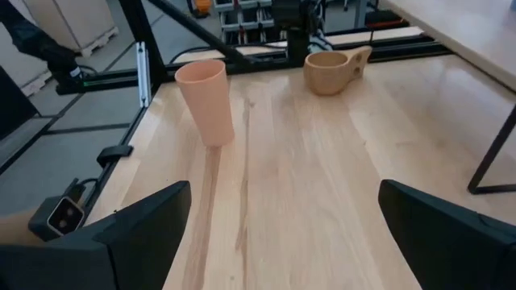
Ignore everything else; how wide is the tan mug near [332, 68]?
A: 341 mm B: 171 mm C: 43 mm D: 86 mm
Answer:
D
Find the distance between the tan mug near [332, 68] and the camera.
A: 494 mm B: 226 mm
Answer:
A
